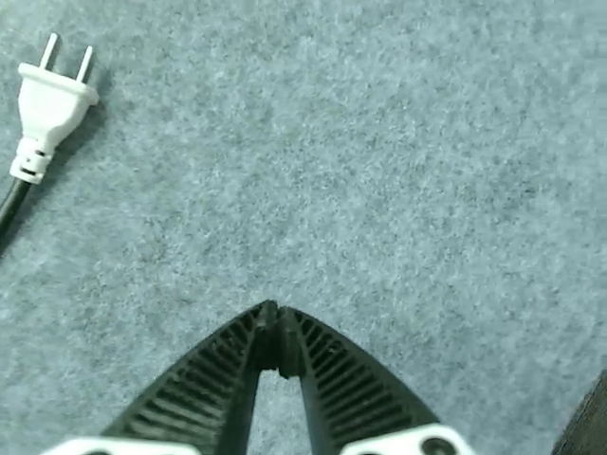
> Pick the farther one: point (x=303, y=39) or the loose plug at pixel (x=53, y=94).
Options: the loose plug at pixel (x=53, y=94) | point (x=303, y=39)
point (x=303, y=39)
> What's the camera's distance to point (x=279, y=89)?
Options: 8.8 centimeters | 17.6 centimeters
17.6 centimeters
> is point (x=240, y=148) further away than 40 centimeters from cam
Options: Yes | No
No
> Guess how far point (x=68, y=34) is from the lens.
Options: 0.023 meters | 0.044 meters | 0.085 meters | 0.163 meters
0.163 meters
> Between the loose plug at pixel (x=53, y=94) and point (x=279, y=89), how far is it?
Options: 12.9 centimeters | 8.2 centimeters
8.2 centimeters
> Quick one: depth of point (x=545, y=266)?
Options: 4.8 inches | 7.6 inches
7.6 inches
